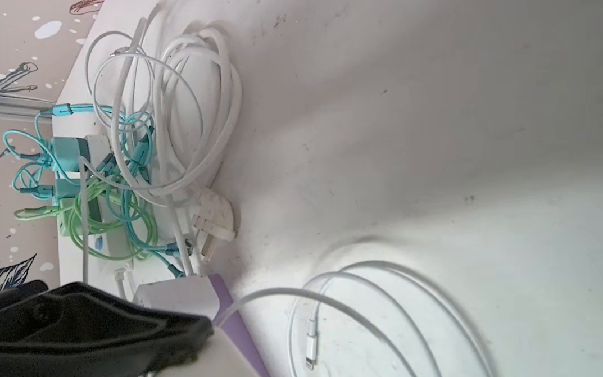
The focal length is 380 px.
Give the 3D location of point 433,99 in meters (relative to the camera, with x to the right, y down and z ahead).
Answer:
(0.058, -0.038, 0.188)

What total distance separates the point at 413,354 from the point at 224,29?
0.249 metres

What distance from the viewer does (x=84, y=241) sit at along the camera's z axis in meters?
0.370

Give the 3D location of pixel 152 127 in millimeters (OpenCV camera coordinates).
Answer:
(-164, -63, 391)

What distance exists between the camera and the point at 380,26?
0.205 meters

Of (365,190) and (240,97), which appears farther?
(240,97)

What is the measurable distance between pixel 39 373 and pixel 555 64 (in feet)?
0.632

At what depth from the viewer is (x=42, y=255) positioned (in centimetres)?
75.1

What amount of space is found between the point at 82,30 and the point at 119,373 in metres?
0.705

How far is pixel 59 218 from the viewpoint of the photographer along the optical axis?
414 mm

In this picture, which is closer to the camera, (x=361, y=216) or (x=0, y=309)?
(x=0, y=309)

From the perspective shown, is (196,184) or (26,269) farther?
(26,269)

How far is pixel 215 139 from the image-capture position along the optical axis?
0.984 feet

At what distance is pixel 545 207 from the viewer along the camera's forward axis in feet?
0.529

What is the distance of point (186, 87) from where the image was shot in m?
0.343

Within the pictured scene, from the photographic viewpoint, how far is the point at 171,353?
0.090m
